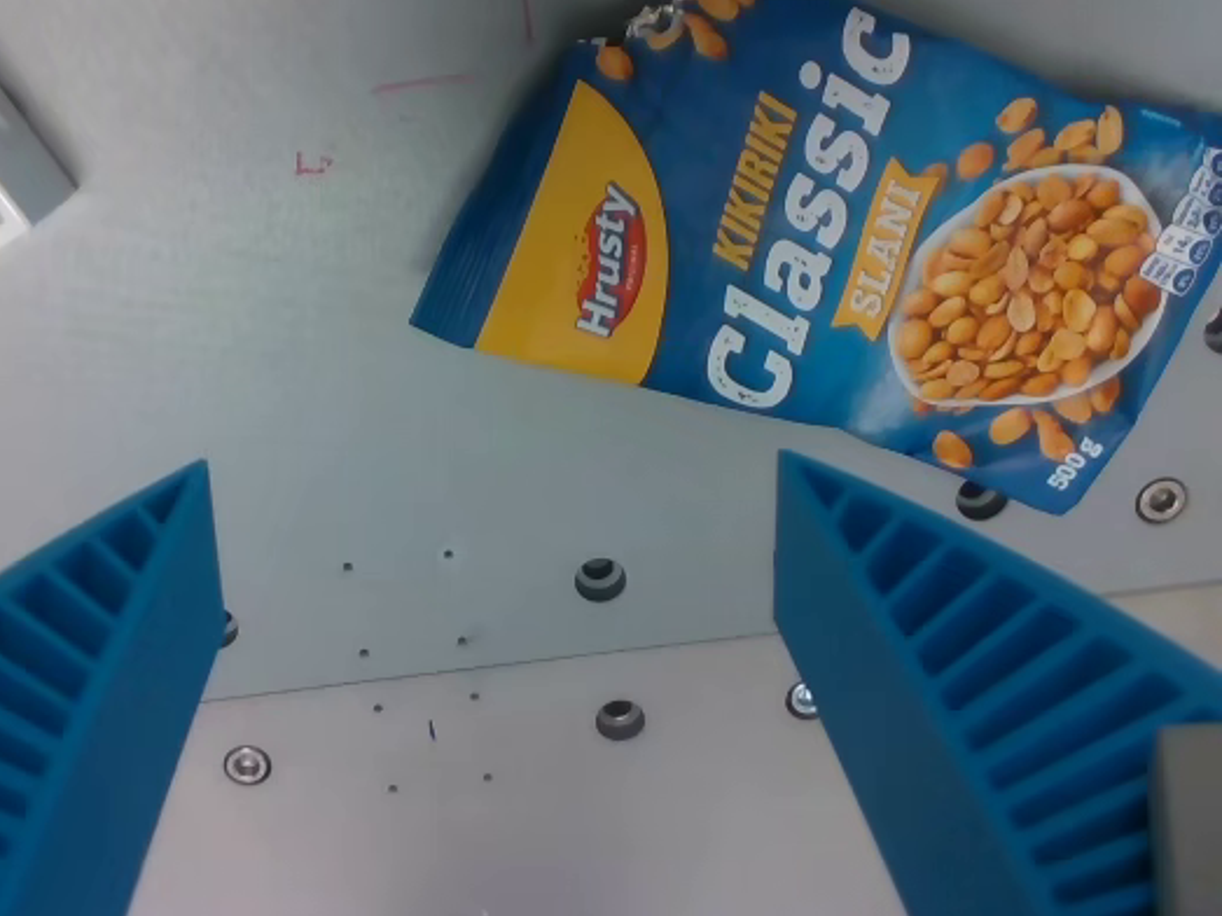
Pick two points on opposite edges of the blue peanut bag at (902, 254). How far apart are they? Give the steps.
Physical size ≈ 22.5 cm
Edge pixels: (515, 116), (1171, 351)
Size in the image = sqrt((1171 - 515)^2 + (351 - 116)^2) = 697 px
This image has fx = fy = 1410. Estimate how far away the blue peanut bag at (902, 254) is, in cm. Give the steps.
Distance = focal length * physical size / size in the image = 1410 * 22.5 / 697 = 45.5 cm
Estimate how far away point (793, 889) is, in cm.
57.9
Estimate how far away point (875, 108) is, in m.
0.417
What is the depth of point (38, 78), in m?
0.437
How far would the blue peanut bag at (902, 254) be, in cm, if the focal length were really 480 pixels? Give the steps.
Distance = focal length * physical size / size in the image = 480 * 22.5 / 697 = 15.5 cm
